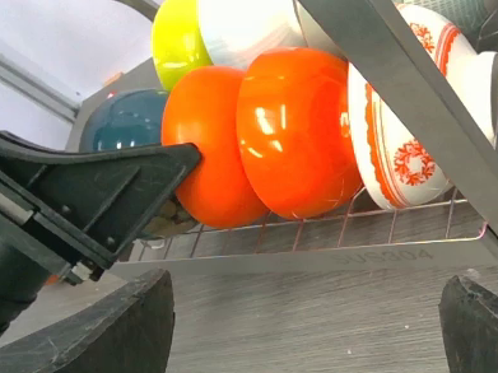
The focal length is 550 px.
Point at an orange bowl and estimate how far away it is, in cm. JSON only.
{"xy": [298, 159], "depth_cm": 31.0}
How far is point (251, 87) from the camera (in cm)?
31.4
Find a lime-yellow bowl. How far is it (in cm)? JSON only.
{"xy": [178, 51], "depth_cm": 44.2}
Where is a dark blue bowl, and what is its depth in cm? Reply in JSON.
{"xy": [122, 125], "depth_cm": 39.8}
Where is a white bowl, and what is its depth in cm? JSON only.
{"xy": [246, 10], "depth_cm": 39.4}
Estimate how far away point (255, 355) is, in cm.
41.9
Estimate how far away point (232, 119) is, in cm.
33.8
